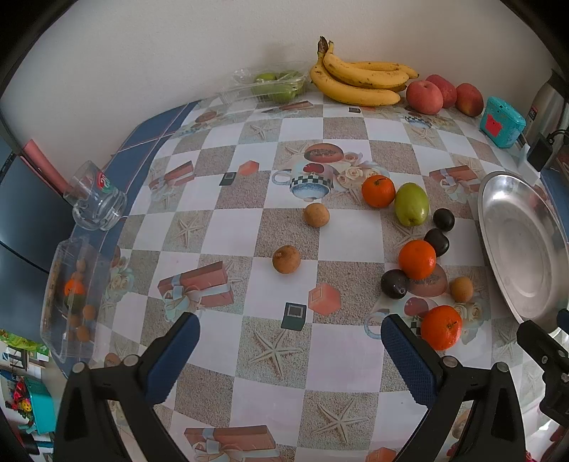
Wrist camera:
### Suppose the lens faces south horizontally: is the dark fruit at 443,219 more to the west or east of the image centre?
west

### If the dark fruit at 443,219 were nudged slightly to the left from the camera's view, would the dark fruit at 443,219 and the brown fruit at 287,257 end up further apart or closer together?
closer together

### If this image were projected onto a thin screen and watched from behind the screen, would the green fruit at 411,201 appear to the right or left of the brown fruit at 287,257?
left

